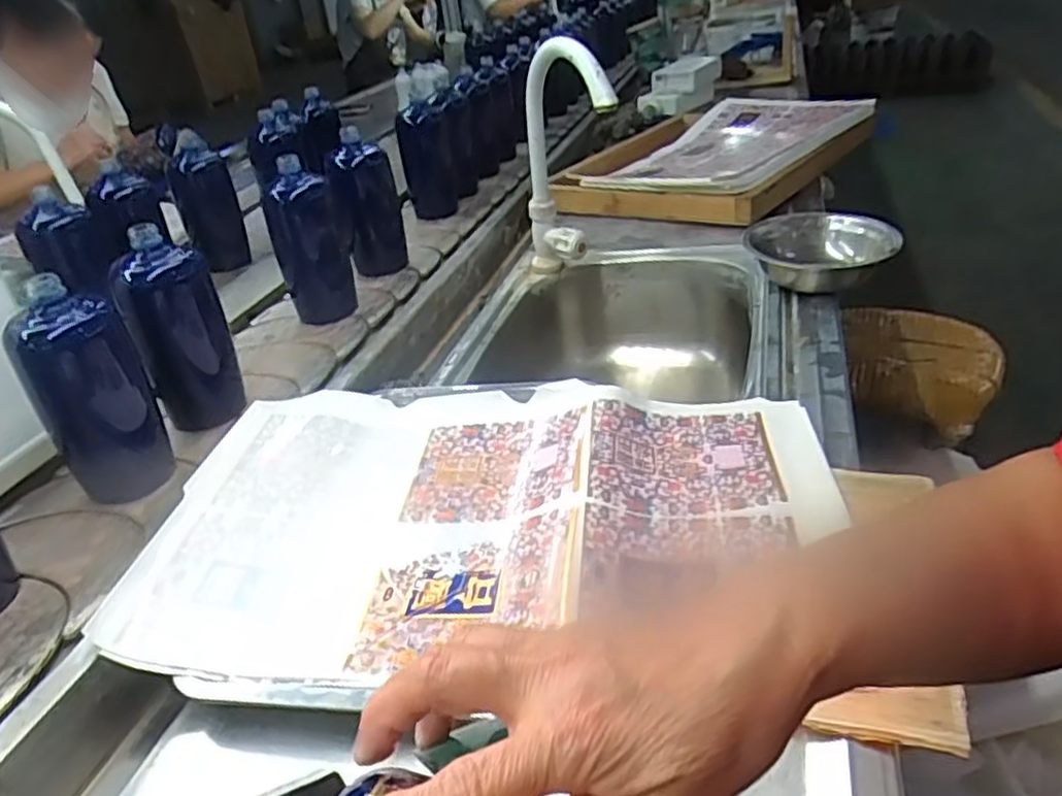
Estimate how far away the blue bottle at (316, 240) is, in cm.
89.5
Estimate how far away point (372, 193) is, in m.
0.955
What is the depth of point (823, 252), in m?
0.819
